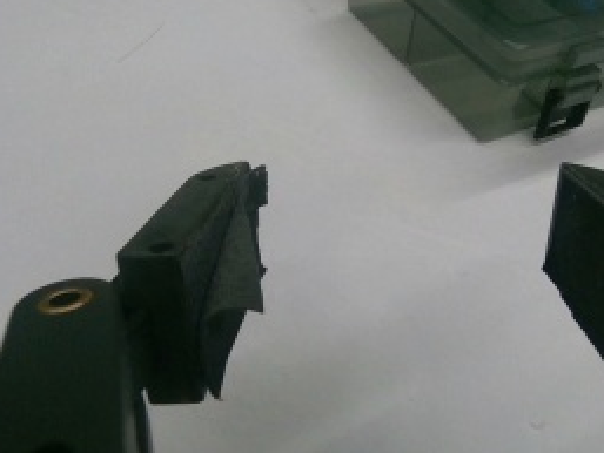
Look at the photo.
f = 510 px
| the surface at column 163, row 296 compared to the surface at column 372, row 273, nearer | The surface at column 163, row 296. |
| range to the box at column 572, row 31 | 7.4 in. |
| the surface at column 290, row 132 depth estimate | 8.5 in. |
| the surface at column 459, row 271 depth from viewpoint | 6.7 in. |
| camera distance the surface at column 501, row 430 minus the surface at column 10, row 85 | -3.5 in. |
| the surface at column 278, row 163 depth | 8.0 in. |
